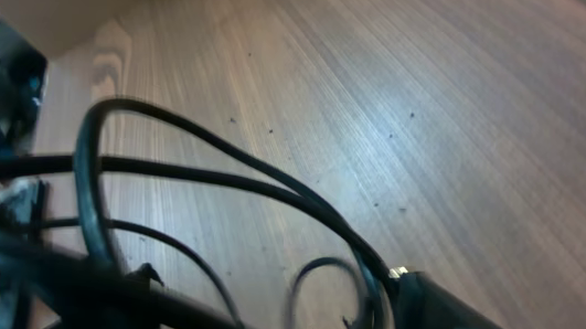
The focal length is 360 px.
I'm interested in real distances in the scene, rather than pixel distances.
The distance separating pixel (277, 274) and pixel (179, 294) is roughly 0.117 m.
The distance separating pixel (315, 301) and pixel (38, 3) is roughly 0.817 m.
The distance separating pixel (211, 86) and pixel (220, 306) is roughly 0.315 m.
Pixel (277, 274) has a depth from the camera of 0.354 m.
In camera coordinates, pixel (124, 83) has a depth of 0.635 m.
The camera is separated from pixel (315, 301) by 0.328 m.
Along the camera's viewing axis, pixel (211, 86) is 0.531 m out.
